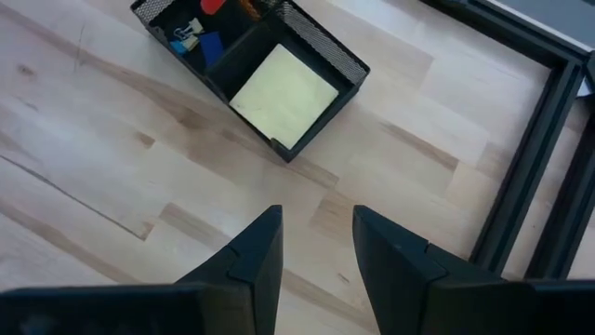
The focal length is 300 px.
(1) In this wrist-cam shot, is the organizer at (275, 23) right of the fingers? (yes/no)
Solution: no
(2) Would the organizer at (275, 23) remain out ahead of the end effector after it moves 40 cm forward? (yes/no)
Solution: no
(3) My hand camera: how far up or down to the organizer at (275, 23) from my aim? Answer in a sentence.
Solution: The gripper's vertical error to the organizer at (275, 23), expressed in its own frame, is 8.2 cm up.
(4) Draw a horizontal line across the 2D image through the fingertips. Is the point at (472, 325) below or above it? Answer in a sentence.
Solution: In the 2D image, the point at (472, 325) is below the fingertips.
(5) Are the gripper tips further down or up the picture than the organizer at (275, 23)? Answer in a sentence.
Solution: The gripper tips are further down in the picture.
